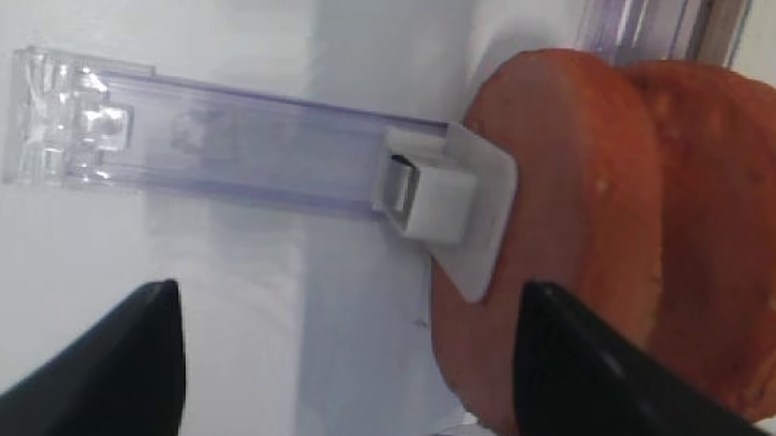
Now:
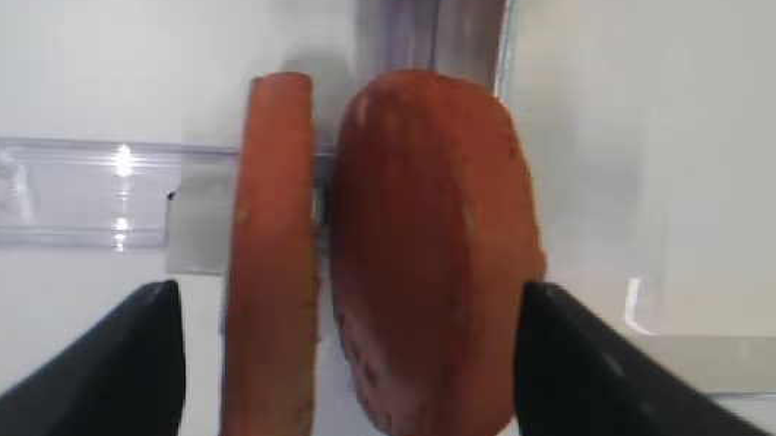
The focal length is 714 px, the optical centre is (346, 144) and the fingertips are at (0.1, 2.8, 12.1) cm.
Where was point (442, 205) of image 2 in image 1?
[758, 196]
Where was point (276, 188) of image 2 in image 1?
[633, 161]
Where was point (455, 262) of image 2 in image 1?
[772, 253]
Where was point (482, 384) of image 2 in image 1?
out of view
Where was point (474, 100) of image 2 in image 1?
[775, 96]
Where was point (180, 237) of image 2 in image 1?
[424, 205]
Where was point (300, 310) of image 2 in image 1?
[649, 286]
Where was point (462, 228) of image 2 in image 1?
out of view
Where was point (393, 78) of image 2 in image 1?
[668, 67]
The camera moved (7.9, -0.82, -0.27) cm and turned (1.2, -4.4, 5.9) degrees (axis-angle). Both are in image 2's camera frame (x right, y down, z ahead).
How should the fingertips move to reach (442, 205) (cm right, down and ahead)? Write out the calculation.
In image 1: (758, 196)
Lens distortion: small
With the camera's turn undone = (758, 196) rotated by (-1.2, 4.4, -5.9) degrees = (839, 166)
Disparity in x = 839 - 442 = 397 px
Pixels from centre = 839 - 346 = 493 px
Depth = (focal length * move right - pixels from centre * move ahead) / disparity = (714 * 7.9 - 493 * (-0.27)) / 397 = (5640.6 - (-133.11)) / 397 = 5773.71 / 397 = 14.5 cm
Right of the camera = (x - centre x) * depth / focal length = (442 - 346) * 14.5 / 714 = 1.9 cm
Down from the camera = (y - centre y) * depth / focal length = (205 - 144) * 14.5 / 714 = 1.2 cm
Offset = (right, down, depth) - fingertips = (1.9, 1.2, 14.5) - (0.1, 2.8, 12.1) = (1.8, -1.6, 2.4) cm
Would closing now pinch that exact spot? no
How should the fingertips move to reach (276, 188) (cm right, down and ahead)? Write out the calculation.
In image 1: (633, 161)
Lens distortion: small
With the camera's turn undone = (633, 161) rotated by (-1.2, 4.4, -5.9) degrees = (700, 143)
Disparity in x = 700 - 276 = 424 px
Pixels from centre = 700 - 346 = 354 px
Depth = (focal length * move right - pixels from centre * move ahead) / disparity = (714 * 7.9 - 354 * (-0.27)) / 424 = (5640.6 - (-95.58)) / 424 = 5736.18 / 424 = 13.5 cm
Right of the camera = (x - centre x) * depth / focal length = (276 - 346) * 13.5 / 714 = -1.3 cm
Down from the camera = (y - centre y) * depth / focal length = (188 - 144) * 13.5 / 714 = 0.8 cm
Offset = (right, down, depth) - fingertips = (-1.3, 0.8, 13.5) - (0.1, 2.8, 12.1) = (-1.4, -2.0, 1.4) cm
Would closing now pinch that exact spot? no
